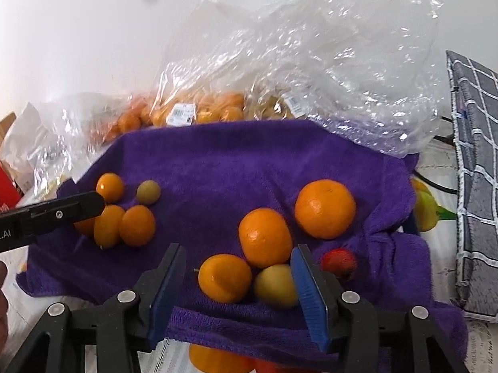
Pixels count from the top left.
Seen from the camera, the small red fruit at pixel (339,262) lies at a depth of 135mm.
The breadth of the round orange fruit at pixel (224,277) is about 33mm.
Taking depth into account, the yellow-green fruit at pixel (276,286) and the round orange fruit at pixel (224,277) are 31mm apart.
